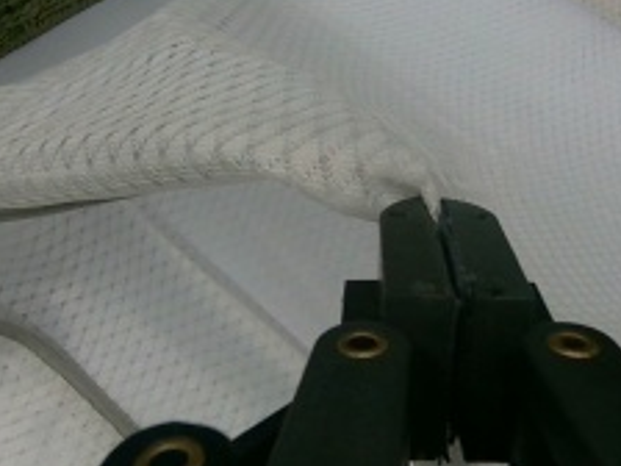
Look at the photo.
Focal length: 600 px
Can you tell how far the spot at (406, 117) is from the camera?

0.301 metres

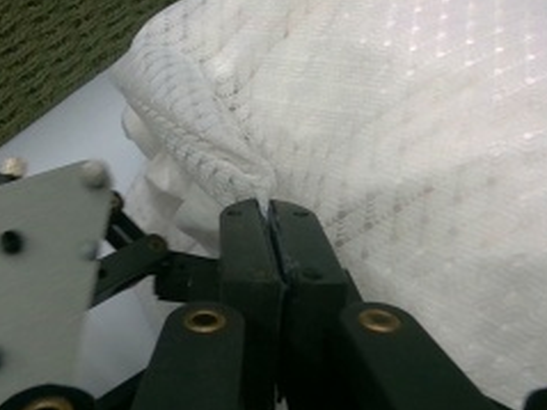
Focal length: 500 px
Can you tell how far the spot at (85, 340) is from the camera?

0.247 metres

